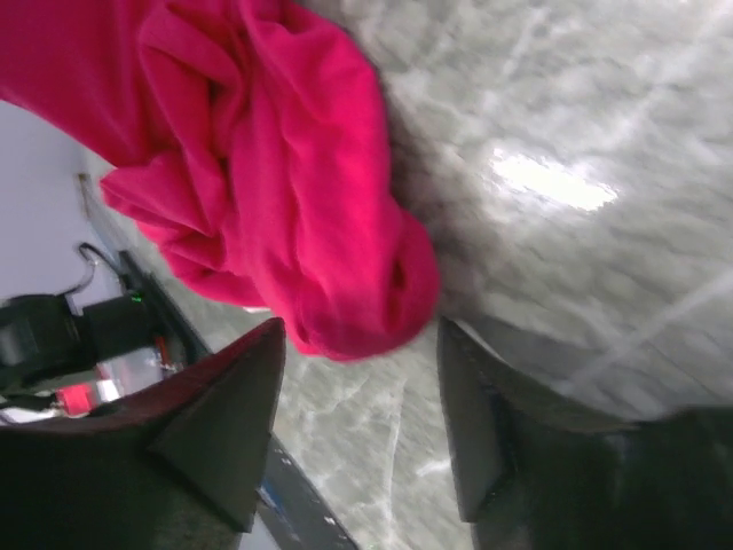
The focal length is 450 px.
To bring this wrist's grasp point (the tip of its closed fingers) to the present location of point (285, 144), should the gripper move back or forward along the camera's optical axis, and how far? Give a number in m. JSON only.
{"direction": "forward", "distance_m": 0.030}

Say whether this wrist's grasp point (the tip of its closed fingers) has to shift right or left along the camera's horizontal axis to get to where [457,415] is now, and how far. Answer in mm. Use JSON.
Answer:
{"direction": "right", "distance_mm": 26}

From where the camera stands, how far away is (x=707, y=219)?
0.314 feet

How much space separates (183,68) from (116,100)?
55 mm

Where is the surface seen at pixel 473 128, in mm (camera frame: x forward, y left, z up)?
(133, -29, 43)

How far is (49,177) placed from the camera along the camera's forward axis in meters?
0.61

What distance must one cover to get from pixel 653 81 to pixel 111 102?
0.753 feet

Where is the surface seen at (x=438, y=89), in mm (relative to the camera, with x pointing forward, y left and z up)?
(139, -19, 57)

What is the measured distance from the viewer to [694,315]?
0.336 feet

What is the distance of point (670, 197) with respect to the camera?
10.0 cm

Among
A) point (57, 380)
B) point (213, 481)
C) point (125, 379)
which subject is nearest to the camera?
point (213, 481)

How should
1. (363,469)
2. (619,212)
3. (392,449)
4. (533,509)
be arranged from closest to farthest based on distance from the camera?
1. (533,509)
2. (619,212)
3. (392,449)
4. (363,469)

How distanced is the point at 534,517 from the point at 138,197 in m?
0.23

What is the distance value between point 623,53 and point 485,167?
4.5 cm

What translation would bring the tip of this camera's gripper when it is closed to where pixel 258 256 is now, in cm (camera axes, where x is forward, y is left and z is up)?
(2.6, 4.0, 2.5)

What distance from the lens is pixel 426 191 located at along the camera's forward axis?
154 millimetres

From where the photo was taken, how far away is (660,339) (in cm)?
11.0

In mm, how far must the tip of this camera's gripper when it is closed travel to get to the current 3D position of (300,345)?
27

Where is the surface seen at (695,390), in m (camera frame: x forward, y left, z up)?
(0.107, -0.077, -0.028)

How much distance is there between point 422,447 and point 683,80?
6.35 inches

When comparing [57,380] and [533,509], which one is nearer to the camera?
[533,509]

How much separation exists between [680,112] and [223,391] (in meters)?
0.11

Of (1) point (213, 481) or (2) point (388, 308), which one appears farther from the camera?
(2) point (388, 308)

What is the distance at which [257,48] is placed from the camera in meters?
0.17

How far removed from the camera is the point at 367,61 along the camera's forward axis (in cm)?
15.6

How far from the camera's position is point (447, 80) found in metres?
0.14

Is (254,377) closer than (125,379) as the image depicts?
Yes
